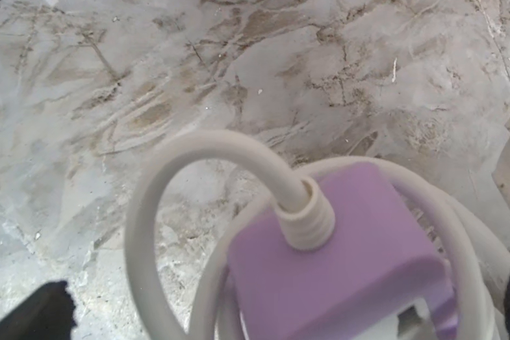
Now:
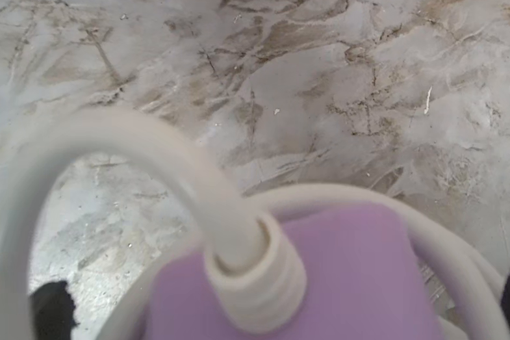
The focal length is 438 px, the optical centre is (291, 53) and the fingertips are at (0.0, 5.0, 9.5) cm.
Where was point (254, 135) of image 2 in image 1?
[242, 114]
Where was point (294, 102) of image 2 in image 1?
[275, 82]
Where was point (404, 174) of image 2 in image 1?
[379, 137]
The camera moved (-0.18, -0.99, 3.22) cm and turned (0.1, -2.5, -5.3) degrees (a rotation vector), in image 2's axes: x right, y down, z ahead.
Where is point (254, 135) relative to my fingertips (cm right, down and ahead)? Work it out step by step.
Same point in image 1: (242, 114)
Lens distortion: small
Corrected for the turn = (242, 114) rotated by (-0.1, 2.5, 5.3) degrees = (256, 111)
Parallax in y = 111 - 135 = -24 px
Pixels from centre = 111 - 53 = 58 px
Depth = (focal length * move down - pixels from centre * move ahead) / parallax = (438 * (-0.99) - 58 * 3.22) / (-24) = (-433.62 - 186.76) / (-24) = -620.38 / (-24) = 25.8 cm
Right of the camera ≈ -2.2 cm
Down from the camera ≈ 4.5 cm
Offset = (right, down, depth) - fingertips = (-2.2, 4.5, 25.8) - (0.0, 5.0, 9.5) = (-2.2, -0.5, 16.3) cm
If I closed now, would that point be between the fingertips? no
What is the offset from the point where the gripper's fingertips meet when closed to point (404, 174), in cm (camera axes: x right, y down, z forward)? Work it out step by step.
Same point in image 1: (379, 137)
Lens distortion: small, but non-square pixels can throw off triangulation
Depth ≈ 30.1 cm
Right of the camera ≈ 7.8 cm
Down from the camera ≈ 7.8 cm
Offset = (right, down, depth) - fingertips = (7.8, 7.8, 30.1) - (0.0, 5.0, 9.5) = (7.8, 2.8, 20.6) cm
If I closed now, would that point be between the fingertips? no
